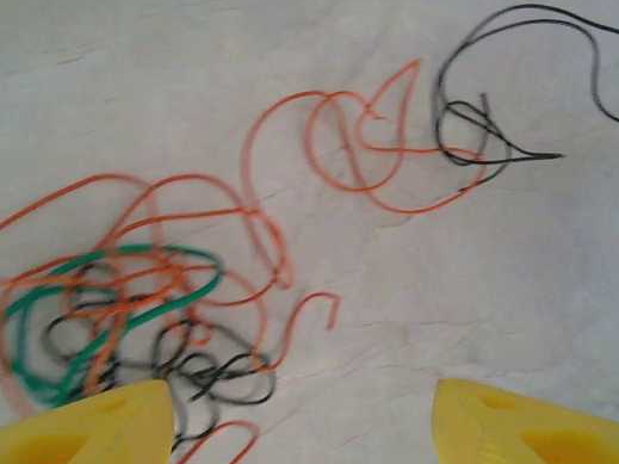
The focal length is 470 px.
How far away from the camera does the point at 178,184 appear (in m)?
0.194

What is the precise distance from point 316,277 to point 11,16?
0.162m

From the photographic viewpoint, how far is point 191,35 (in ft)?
0.637

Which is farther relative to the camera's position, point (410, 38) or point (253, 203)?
point (410, 38)

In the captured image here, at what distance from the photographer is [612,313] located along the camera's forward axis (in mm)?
349

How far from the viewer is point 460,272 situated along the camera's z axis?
0.898 ft

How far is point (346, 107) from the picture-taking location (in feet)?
0.762

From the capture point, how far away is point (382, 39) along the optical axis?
0.789ft

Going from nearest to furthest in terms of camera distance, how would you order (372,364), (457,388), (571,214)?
1. (457,388)
2. (372,364)
3. (571,214)

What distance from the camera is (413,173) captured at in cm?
25.4

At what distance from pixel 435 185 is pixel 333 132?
0.233ft

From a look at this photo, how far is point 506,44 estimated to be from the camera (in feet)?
0.933

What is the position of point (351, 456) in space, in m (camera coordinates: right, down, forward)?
(0.021, 0.115, 0.241)

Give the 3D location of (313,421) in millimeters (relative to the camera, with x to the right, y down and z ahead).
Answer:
(2, 93, 230)

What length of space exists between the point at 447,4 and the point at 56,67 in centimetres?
20.5

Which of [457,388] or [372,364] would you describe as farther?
[372,364]

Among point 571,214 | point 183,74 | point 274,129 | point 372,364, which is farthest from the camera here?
point 571,214

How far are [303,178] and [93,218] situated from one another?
0.094m

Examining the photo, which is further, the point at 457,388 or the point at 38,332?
the point at 38,332

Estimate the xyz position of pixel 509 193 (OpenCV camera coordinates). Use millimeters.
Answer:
(124, -24, 291)

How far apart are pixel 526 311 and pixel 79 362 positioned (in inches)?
10.22

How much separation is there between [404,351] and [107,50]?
0.203 meters

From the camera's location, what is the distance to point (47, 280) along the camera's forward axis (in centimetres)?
17.2
